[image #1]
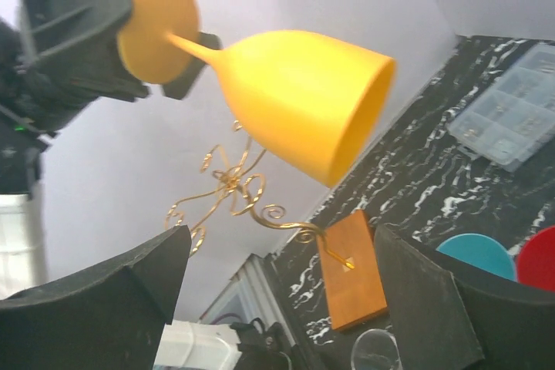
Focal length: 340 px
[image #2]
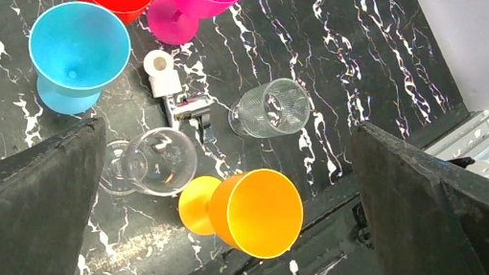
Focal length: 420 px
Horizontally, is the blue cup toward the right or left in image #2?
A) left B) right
A) left

